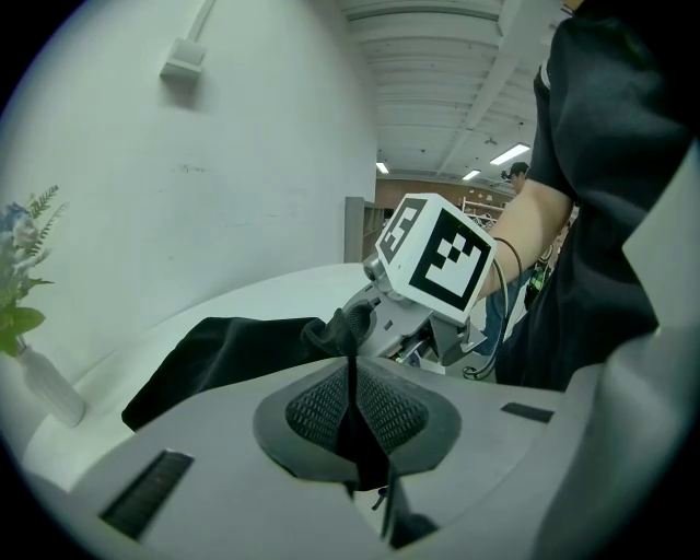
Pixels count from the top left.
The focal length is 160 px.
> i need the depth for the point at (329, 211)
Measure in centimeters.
Approximately 95.0 cm
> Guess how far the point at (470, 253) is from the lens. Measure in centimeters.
Approximately 9.5 cm
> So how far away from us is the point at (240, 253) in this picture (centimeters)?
Approximately 44.1 cm
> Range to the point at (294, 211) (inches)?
Approximately 25.8 in
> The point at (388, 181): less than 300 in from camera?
Yes
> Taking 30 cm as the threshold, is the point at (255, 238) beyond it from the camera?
Yes
